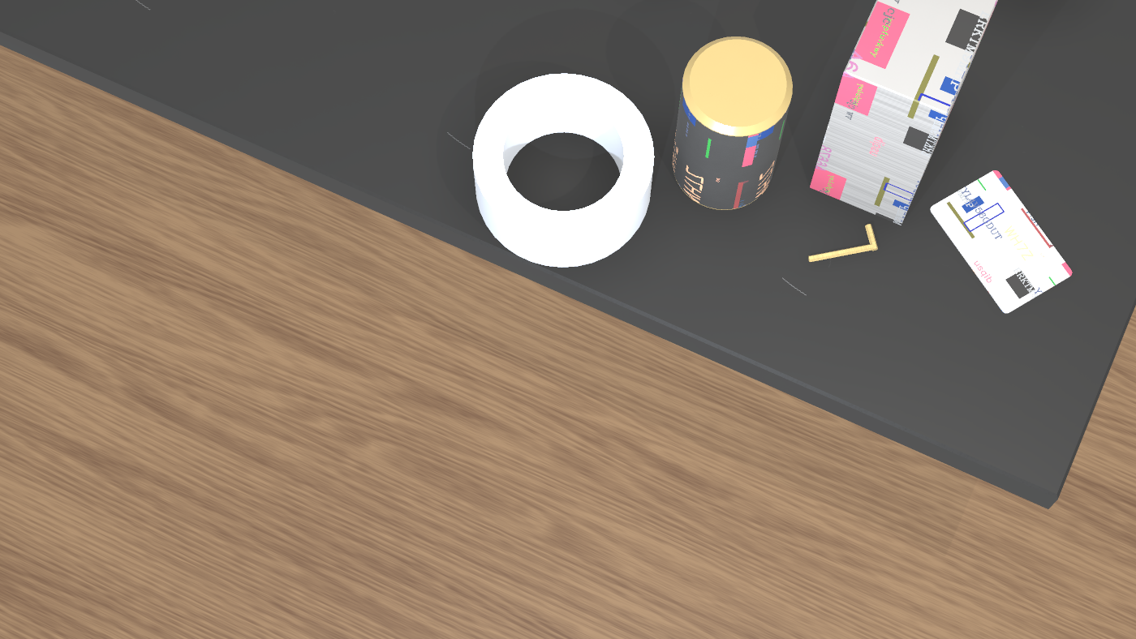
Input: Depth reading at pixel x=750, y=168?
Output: 4.1 ft
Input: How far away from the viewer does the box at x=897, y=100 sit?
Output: 3.8 ft
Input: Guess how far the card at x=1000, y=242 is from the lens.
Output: 4.3 ft
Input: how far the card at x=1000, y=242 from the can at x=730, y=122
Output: 0.7 ft
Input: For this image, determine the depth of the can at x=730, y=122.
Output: 3.9 ft
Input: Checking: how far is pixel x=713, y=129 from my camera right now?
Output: 3.9 ft
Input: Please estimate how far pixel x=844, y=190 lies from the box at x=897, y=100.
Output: 0.5 ft
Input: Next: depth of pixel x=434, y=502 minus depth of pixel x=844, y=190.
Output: 2.3 ft
